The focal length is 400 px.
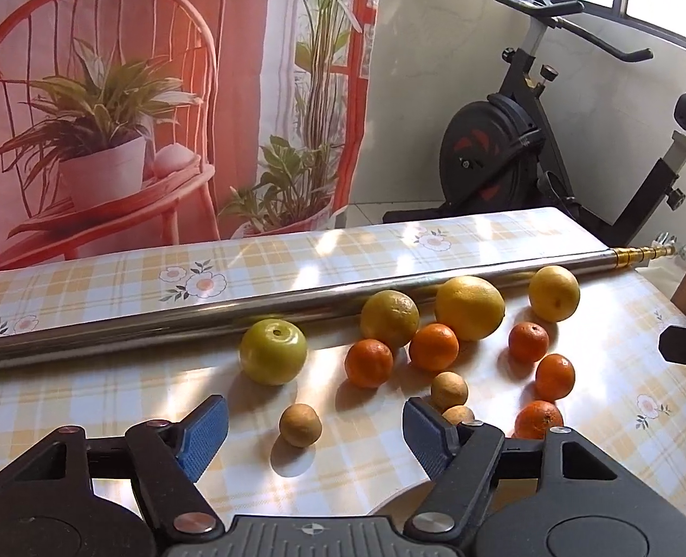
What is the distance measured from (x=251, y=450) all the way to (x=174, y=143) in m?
0.515

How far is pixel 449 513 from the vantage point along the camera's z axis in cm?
6.1

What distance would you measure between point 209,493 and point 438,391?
0.167 metres

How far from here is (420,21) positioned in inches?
48.33

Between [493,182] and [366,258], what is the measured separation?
38.69 inches

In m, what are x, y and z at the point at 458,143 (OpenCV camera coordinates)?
(0.418, -0.488, 1.369)

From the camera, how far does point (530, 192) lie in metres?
1.105

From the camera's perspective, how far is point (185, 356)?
0.286 meters

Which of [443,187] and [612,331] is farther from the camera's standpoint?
[443,187]

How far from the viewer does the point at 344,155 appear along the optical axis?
1.016m

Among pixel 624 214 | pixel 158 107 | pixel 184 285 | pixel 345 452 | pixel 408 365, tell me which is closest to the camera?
pixel 345 452

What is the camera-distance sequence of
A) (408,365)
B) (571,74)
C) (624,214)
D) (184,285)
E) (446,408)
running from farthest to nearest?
(571,74), (624,214), (184,285), (408,365), (446,408)

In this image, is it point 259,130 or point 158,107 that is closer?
point 158,107

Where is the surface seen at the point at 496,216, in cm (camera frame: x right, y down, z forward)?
(23.1, -9.5, 57.5)

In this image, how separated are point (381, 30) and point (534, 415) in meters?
1.352

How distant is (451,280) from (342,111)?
0.712 meters

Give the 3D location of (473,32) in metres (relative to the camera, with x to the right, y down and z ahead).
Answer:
(0.513, -0.951, 1.293)

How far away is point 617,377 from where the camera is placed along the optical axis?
0.323 m

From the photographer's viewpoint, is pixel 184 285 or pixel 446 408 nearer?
pixel 446 408

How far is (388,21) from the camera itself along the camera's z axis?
119.9 cm

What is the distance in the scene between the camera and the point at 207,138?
0.638 m

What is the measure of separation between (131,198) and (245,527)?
59.4 cm

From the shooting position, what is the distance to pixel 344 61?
0.837 metres
